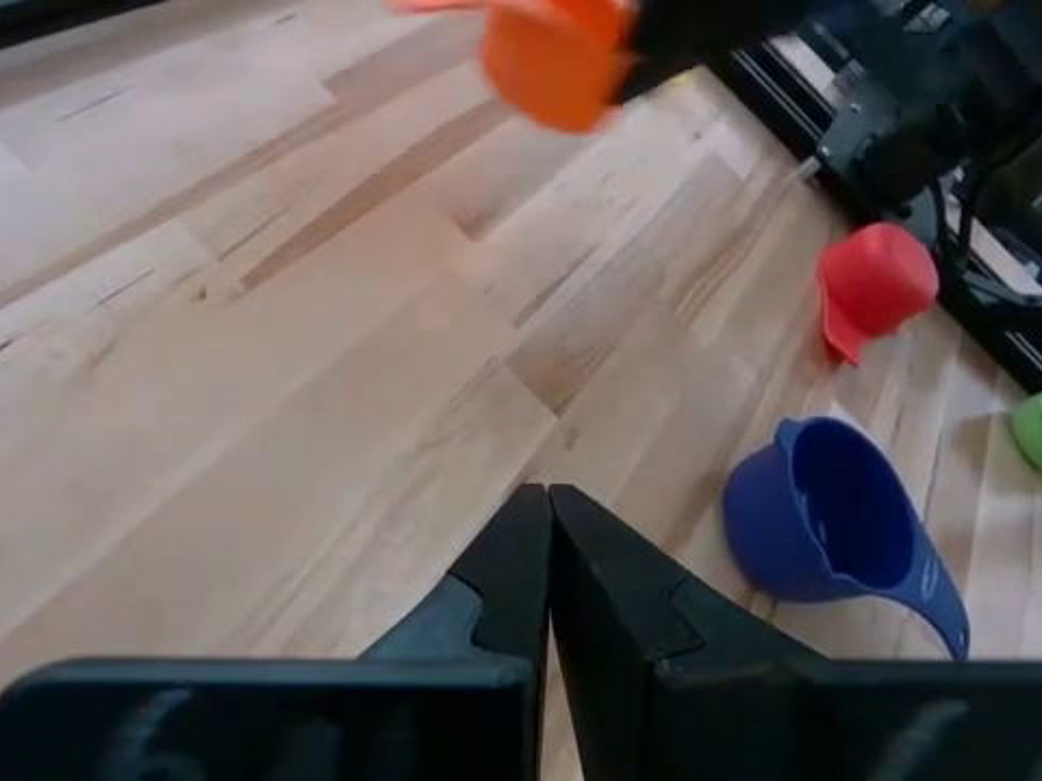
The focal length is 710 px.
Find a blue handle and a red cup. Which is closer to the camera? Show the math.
Blue handle: pixel (925, 593), depth ≈ 32.3 cm
Red cup: pixel (878, 272), depth ≈ 47.4 cm
Comparison: 32.3 < 47.4
Answer: blue handle
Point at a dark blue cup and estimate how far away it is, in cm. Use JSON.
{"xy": [854, 556], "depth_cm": 35.2}
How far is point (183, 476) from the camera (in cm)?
24.6
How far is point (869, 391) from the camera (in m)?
0.473
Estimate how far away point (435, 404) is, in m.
0.307
